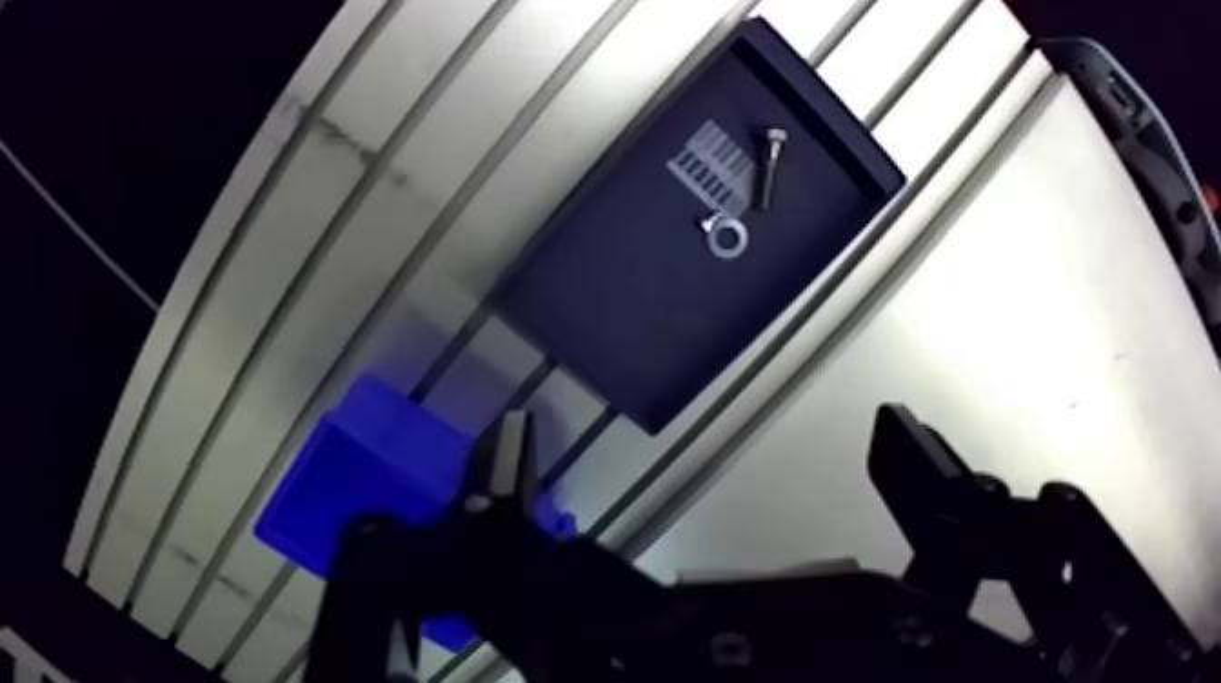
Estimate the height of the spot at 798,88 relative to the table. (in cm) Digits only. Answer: 2.3
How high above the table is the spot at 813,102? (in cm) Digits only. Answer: 2.3
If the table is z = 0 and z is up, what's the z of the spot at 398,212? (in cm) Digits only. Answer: 0.0
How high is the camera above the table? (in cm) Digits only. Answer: 38.3
